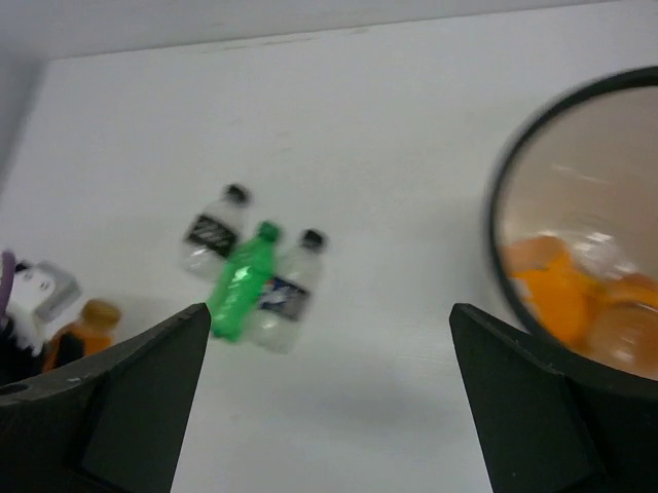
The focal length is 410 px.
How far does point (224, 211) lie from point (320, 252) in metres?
0.140

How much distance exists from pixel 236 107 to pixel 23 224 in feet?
1.430

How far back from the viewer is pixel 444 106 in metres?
0.539

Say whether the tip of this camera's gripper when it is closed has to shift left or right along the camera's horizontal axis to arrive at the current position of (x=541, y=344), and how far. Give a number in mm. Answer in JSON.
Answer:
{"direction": "right", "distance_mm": 53}

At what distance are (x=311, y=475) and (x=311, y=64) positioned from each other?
568mm

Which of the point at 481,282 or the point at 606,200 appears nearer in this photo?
the point at 606,200

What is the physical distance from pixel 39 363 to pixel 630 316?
20.57 inches

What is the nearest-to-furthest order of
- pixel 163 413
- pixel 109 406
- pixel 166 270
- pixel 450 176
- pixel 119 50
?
1. pixel 109 406
2. pixel 163 413
3. pixel 450 176
4. pixel 166 270
5. pixel 119 50

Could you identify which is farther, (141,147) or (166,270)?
(141,147)

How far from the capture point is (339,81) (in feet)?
1.961

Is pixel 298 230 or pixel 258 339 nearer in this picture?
pixel 258 339

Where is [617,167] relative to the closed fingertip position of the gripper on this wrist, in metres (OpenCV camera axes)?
(0.214, -0.084, 0.150)

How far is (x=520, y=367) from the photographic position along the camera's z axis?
93mm

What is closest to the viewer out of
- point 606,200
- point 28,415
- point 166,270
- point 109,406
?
point 28,415

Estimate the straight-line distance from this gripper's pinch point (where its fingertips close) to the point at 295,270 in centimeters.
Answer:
33.6

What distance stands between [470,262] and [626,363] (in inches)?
7.45

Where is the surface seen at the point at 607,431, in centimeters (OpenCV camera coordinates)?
(4.4, 2.9, 6.4)

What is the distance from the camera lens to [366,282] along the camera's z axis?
0.504 m

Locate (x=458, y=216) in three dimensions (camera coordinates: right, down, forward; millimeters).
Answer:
(152, -40, 494)

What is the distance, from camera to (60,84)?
0.779 m

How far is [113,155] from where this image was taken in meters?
0.685

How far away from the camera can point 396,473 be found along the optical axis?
1.427 feet

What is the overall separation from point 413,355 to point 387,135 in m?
0.293

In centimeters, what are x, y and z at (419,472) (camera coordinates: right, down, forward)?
(9.2, 24.0, 42.9)

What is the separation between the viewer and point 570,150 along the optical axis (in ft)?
0.931

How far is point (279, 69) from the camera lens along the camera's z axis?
636mm

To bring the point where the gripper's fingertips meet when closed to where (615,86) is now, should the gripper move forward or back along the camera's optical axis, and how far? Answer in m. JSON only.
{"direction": "forward", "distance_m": 0.097}
